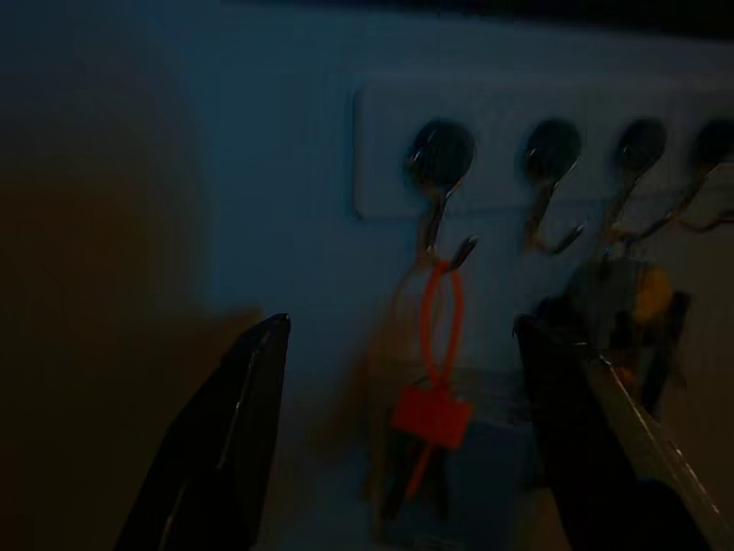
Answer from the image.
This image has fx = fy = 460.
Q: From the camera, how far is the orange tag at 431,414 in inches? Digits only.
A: 5
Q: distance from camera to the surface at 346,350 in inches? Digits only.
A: 6
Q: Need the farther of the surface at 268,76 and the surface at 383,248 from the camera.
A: surface at 383,248
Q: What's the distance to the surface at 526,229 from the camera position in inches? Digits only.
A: 6
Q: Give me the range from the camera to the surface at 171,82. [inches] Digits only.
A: 4
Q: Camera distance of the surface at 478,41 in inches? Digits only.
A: 5
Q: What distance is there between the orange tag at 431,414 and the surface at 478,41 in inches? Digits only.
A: 4
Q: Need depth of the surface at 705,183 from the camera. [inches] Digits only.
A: 7
